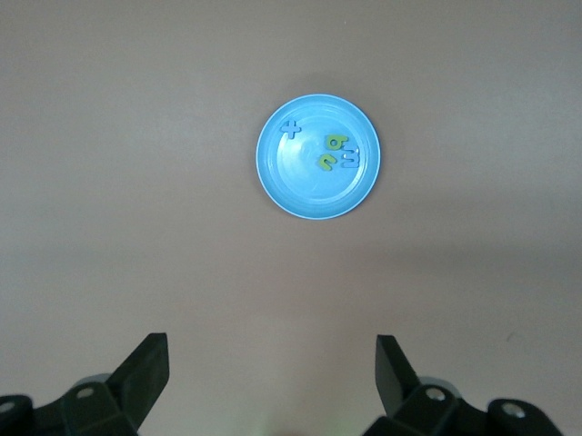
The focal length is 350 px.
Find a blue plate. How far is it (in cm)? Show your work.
Position in the image: (318, 147)
Edges: (318, 94), (318, 219)
Apparent size = 219 − 94 = 125 px
True size ≈ 19.8 cm
Depth = focal length × true size / apparent size = 350 × 19.8 / 125 = 55.4 cm
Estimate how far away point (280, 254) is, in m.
0.625
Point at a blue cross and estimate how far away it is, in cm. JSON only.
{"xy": [292, 129], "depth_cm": 57.7}
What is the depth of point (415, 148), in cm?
57.3
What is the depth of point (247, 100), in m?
0.583
